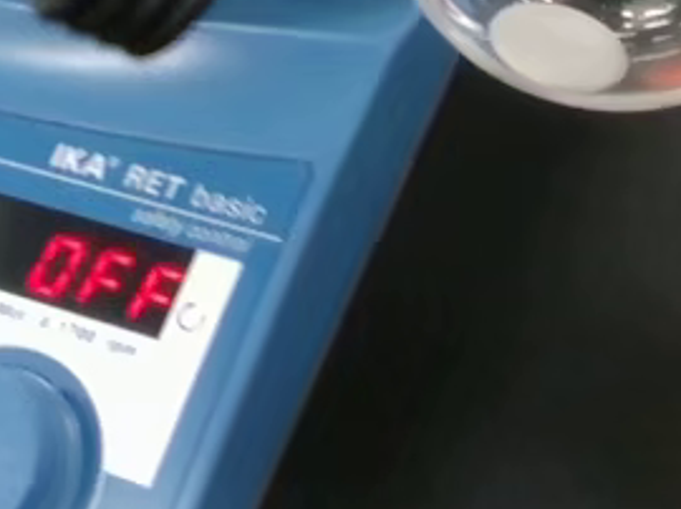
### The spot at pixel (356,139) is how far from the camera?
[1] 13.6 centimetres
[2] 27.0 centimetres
2

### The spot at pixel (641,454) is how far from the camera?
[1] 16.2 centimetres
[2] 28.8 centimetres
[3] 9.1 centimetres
2

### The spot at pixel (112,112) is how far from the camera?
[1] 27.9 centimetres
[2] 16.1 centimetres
1

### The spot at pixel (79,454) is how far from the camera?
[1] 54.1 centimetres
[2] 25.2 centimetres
2

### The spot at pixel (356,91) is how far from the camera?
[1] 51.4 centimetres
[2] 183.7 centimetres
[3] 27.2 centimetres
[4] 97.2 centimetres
3

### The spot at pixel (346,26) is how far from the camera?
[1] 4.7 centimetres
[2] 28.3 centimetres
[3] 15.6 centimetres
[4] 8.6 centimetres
2

